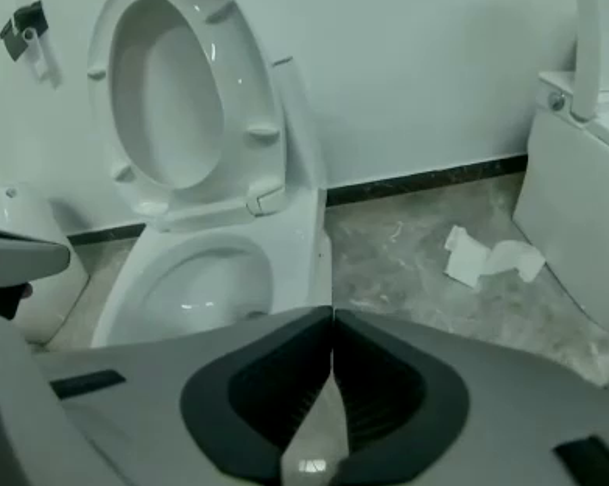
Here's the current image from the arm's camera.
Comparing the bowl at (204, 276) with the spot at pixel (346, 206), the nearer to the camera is the bowl at (204, 276).
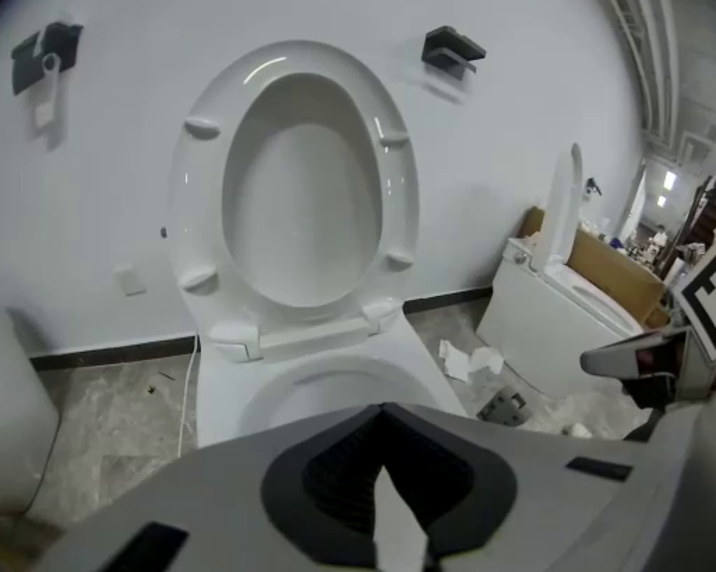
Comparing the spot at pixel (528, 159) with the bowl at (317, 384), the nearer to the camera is the bowl at (317, 384).
